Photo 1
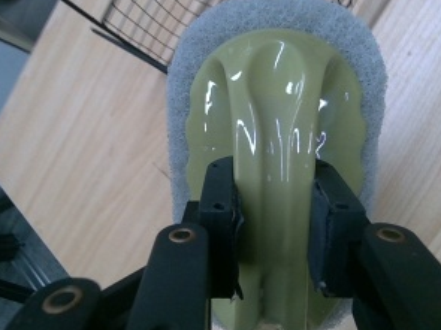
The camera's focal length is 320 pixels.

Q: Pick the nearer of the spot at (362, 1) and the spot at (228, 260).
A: The spot at (228, 260).
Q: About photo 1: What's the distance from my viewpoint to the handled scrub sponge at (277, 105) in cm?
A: About 8.1 cm.
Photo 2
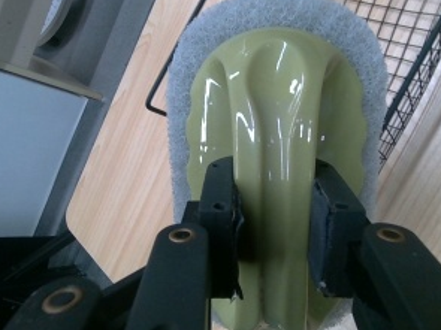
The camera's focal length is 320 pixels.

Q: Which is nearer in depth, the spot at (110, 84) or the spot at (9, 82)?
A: The spot at (9, 82).
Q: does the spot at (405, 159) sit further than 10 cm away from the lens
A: Yes.
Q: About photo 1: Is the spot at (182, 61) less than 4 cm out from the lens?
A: No.
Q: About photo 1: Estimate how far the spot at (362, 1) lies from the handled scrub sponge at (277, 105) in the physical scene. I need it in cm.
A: About 21.2 cm.
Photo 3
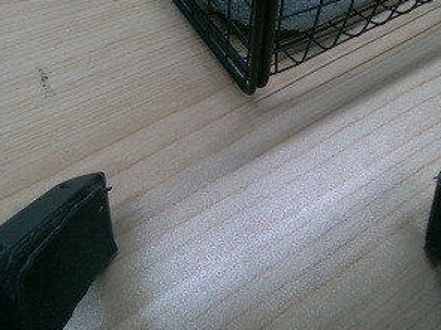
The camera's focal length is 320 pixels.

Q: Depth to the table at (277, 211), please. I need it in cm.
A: About 10.0 cm.
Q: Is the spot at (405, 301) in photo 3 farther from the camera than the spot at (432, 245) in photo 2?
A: No.
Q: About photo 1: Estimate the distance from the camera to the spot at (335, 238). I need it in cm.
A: About 7.5 cm.
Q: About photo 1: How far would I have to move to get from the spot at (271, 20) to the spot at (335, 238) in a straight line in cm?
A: About 6.2 cm.
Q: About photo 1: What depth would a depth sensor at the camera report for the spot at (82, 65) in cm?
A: About 37.6 cm.
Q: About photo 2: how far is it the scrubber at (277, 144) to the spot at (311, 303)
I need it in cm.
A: About 4.8 cm.
